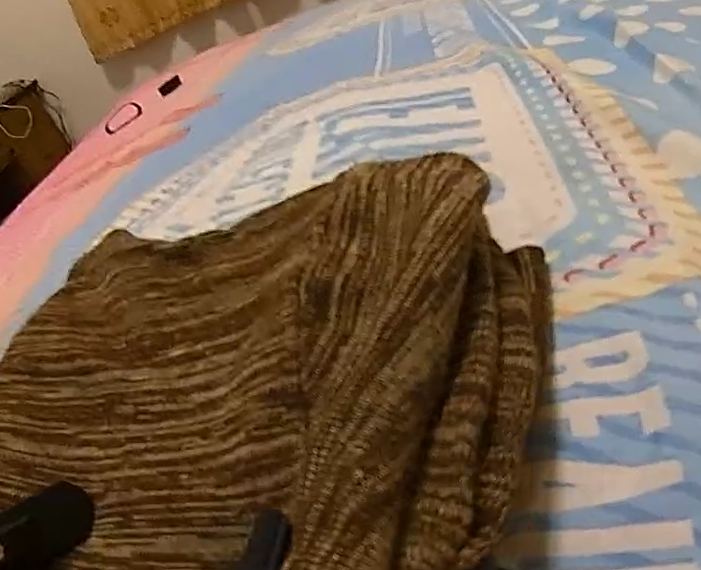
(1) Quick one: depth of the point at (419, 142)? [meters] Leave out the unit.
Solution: 0.279
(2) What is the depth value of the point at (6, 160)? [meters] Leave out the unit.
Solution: 1.682
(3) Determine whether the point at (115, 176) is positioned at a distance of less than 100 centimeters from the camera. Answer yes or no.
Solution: Yes
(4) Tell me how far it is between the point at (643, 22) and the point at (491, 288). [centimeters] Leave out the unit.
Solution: 32.3
